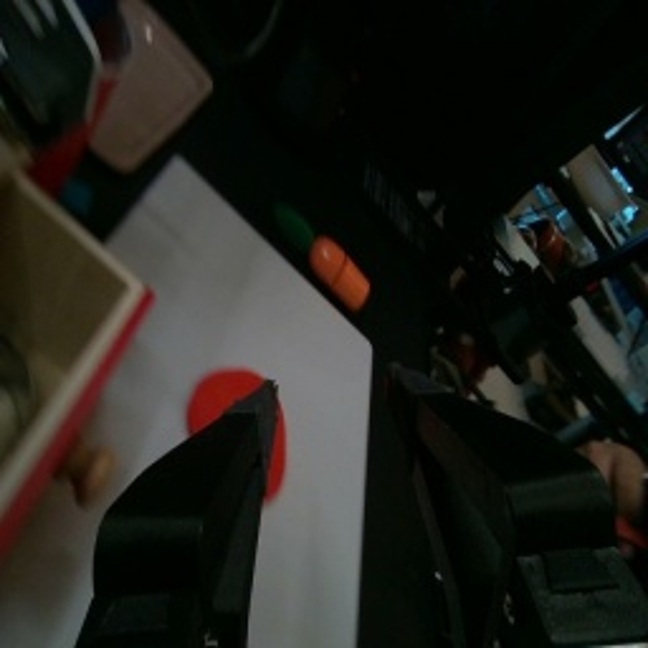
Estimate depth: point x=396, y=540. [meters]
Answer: around 0.377 meters
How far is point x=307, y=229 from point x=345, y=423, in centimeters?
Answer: around 17.4 centimeters
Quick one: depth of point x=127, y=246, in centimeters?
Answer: around 31.4 centimeters
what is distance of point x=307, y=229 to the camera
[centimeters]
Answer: around 46.0 centimeters
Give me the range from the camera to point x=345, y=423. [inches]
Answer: around 15.7 inches
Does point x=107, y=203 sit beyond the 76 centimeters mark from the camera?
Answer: no
